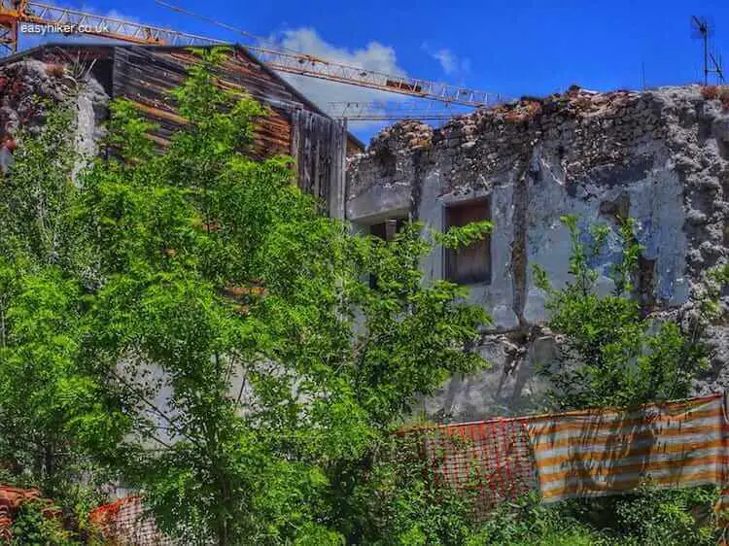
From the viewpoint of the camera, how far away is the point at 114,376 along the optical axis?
8.37 metres

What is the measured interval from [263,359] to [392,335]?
5.43 ft

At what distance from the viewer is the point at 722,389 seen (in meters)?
11.4

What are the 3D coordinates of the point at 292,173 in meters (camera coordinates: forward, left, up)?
(9.46, 0.70, 0.96)

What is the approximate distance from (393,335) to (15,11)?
4559 centimetres

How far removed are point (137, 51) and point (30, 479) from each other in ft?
23.1

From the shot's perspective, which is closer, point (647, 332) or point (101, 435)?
point (101, 435)

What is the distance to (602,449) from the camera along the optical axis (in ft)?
33.5

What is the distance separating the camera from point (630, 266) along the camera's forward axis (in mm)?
11172

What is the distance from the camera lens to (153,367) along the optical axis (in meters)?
12.4

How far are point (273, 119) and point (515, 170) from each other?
15.7 feet

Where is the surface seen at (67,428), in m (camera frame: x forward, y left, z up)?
(7.88, 2.39, -1.25)

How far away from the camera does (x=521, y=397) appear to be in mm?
13172

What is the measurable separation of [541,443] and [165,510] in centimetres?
428

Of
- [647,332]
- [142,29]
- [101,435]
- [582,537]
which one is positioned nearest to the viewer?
[101,435]

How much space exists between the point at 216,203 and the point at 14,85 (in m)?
7.28

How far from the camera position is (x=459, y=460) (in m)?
11.1

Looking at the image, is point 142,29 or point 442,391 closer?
point 442,391

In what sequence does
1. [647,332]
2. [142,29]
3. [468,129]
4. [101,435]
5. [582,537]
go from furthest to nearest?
[142,29], [468,129], [647,332], [582,537], [101,435]

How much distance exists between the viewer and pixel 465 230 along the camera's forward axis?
9.82 meters

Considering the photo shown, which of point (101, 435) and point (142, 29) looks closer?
point (101, 435)

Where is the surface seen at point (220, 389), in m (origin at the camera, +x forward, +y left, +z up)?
(8.22, 1.21, -0.97)

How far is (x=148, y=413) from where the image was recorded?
9.35 metres
